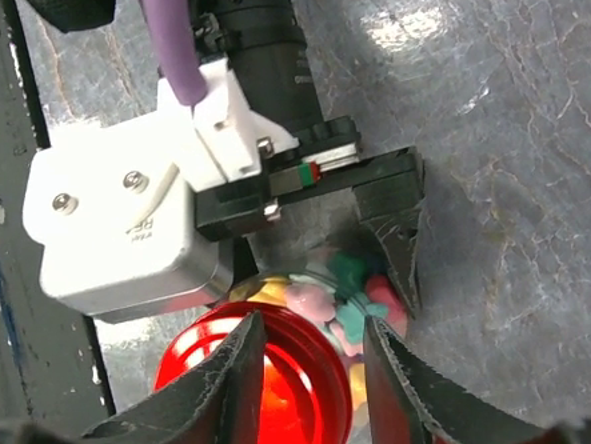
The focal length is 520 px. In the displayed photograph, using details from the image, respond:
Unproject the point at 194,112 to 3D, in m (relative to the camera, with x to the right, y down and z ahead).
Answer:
(-0.019, -0.021, 0.102)

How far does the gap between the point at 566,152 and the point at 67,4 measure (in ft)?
0.693

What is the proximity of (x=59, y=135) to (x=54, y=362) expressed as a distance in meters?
0.148

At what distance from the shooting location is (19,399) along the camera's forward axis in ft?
1.179

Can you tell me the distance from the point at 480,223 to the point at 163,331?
197mm

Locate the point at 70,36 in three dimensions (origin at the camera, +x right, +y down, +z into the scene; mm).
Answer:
(-133, -109, 323)

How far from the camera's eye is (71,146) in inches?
5.43

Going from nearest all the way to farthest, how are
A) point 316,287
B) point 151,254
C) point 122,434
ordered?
point 122,434 → point 151,254 → point 316,287

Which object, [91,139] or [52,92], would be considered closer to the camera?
[91,139]

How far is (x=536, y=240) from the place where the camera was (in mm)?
247

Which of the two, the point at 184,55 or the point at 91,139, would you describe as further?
the point at 91,139

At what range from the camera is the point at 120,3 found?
1.015 ft

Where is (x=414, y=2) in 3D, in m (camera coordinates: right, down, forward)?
(0.058, -0.106, 0.257)

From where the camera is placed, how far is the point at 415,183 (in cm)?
16.0

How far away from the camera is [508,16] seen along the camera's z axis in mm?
244

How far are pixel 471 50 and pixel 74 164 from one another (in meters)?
0.194

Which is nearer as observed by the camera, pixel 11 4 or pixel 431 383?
pixel 431 383

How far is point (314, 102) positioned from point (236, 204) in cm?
9.9

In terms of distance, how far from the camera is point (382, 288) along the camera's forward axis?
23.7cm

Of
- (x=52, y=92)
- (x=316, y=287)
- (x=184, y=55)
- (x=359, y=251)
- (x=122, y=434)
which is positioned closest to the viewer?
(x=122, y=434)

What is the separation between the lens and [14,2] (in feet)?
1.104

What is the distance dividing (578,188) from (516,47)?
7.2 cm

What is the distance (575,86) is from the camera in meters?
0.237
